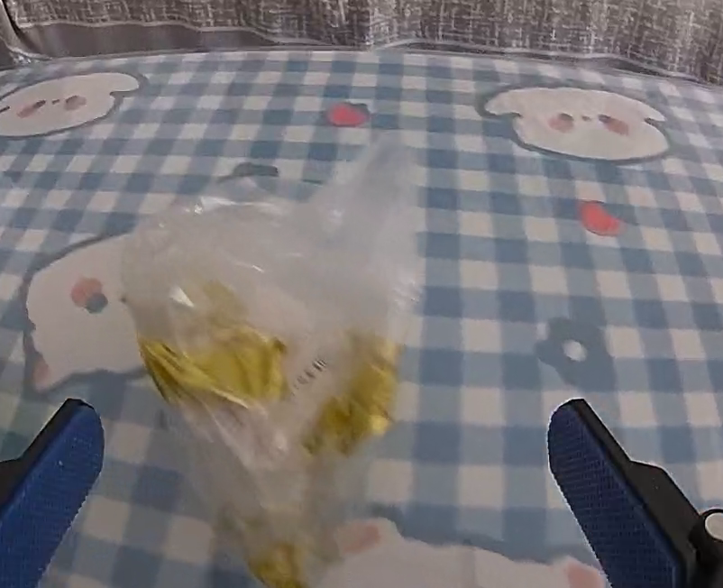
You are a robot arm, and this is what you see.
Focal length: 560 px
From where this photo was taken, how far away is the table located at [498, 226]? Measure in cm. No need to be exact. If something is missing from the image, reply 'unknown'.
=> 24
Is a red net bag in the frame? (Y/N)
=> N
